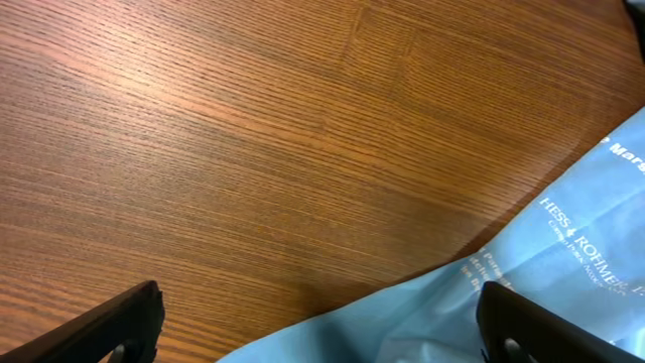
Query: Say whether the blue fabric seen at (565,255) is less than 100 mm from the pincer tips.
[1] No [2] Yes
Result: 1
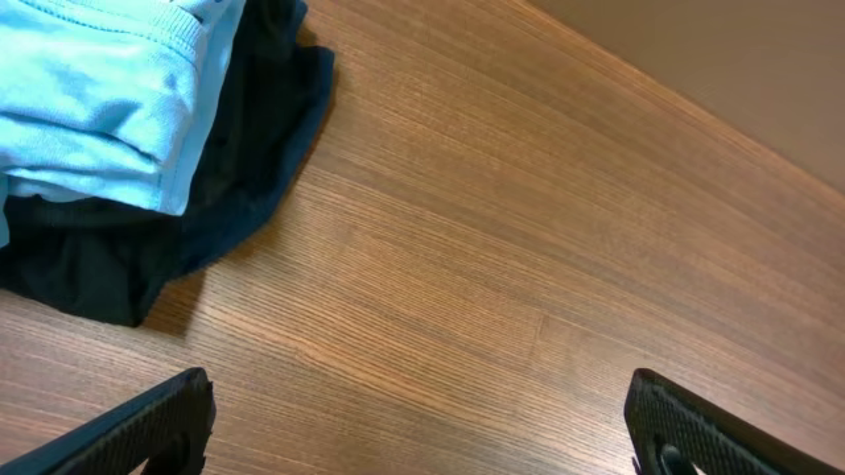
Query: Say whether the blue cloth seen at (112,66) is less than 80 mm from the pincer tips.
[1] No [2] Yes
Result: 1
